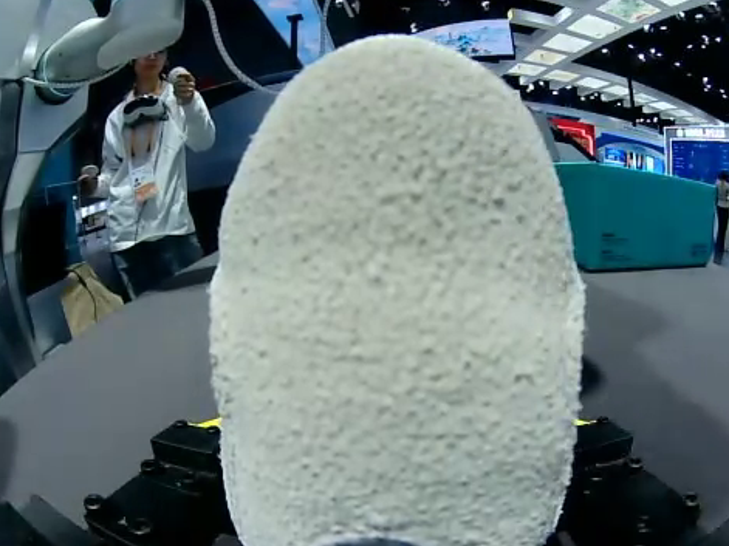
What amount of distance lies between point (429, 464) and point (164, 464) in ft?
0.237

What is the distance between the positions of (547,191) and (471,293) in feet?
0.075

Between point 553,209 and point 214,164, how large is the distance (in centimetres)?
295.1

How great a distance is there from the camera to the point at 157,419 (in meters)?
0.151

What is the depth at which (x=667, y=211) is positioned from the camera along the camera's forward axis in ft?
1.016

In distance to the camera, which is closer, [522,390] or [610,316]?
[522,390]

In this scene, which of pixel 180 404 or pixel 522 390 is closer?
pixel 522 390

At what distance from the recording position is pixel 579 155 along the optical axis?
93.12 inches

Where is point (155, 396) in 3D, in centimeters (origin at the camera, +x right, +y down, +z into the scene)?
(-13.9, 7.8, 17.3)

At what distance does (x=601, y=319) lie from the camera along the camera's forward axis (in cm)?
22.5

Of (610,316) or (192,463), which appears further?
(610,316)

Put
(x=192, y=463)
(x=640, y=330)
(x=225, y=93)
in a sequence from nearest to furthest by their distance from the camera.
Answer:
(x=192, y=463) < (x=640, y=330) < (x=225, y=93)

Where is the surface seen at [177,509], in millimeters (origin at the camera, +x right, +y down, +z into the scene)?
(-42, 50, 48)

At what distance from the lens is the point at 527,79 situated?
5.451 metres

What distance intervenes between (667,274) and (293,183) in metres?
0.498

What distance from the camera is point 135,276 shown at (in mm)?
1006

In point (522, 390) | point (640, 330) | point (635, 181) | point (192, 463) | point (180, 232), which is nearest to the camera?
point (522, 390)

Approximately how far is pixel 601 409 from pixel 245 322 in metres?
0.175

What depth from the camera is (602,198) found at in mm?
318

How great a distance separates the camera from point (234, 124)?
244.0 cm

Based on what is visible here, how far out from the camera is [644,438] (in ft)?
0.324

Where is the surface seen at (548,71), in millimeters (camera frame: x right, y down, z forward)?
(3823, -4441, 5282)

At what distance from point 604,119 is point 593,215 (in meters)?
7.711
